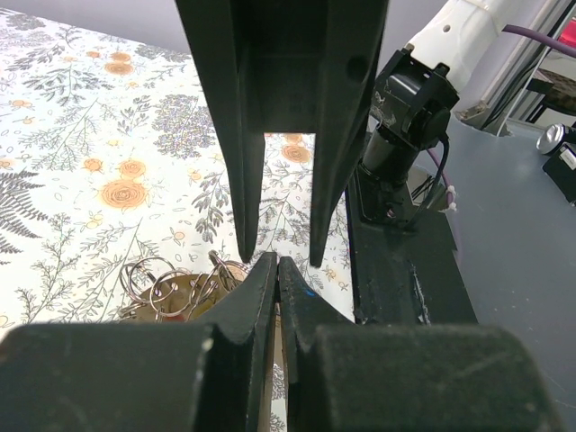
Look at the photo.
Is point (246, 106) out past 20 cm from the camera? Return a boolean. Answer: False
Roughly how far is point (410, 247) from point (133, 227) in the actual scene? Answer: My estimate is 28.7 cm.
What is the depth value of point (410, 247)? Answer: Looks like 38.8 cm.
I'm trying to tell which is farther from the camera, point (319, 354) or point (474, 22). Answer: Farther: point (474, 22)
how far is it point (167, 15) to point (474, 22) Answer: I'd say 49.6 cm.
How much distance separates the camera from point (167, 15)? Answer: 60.4 cm or so.
